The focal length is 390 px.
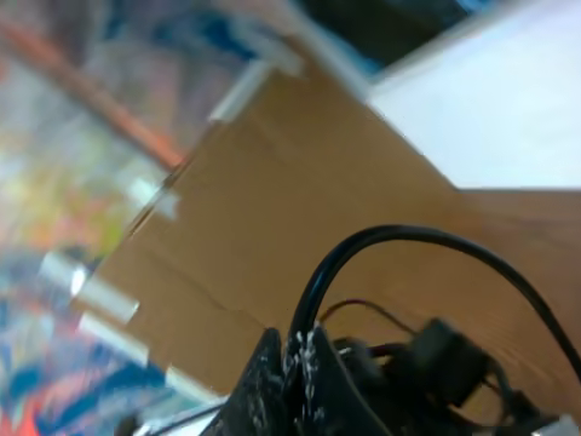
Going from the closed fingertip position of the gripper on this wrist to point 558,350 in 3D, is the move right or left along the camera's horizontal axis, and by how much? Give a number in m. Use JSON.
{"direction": "right", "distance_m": 0.392}

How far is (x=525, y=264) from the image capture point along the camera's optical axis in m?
0.72

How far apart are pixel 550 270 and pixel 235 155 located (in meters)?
0.68

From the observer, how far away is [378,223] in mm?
1033

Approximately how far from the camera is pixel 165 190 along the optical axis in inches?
35.72

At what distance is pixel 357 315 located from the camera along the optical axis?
3.403 ft

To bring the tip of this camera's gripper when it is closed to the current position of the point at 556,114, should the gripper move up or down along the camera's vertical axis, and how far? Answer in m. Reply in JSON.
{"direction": "up", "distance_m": 0.198}

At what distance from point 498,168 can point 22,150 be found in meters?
1.04

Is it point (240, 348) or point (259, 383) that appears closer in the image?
point (259, 383)

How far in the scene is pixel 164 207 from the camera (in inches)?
35.76

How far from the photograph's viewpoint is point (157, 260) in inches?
35.92

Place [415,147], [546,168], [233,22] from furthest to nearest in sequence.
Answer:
[415,147], [233,22], [546,168]

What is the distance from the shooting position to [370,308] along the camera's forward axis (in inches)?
40.64

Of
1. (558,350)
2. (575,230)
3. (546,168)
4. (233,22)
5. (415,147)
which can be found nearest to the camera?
(558,350)

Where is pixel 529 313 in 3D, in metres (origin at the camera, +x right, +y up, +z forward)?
(0.395, -0.157, 0.653)

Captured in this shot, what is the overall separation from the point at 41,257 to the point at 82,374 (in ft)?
0.94

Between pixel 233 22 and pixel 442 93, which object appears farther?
pixel 233 22

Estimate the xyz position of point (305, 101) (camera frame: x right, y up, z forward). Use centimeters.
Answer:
(3.7, 28.9, 96.9)

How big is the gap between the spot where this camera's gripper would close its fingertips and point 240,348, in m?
0.93

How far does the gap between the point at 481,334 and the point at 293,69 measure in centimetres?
70.8

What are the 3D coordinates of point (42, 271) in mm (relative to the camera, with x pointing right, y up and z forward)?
(-551, -120, 859)

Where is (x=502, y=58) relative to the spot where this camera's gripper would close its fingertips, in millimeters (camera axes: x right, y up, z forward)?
(328, 279, 509)

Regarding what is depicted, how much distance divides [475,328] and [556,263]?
17.7 cm

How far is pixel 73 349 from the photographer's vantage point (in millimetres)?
884

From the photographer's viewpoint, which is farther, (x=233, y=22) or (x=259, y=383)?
(x=233, y=22)

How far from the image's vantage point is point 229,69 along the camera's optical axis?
924 millimetres

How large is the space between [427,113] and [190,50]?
0.56m
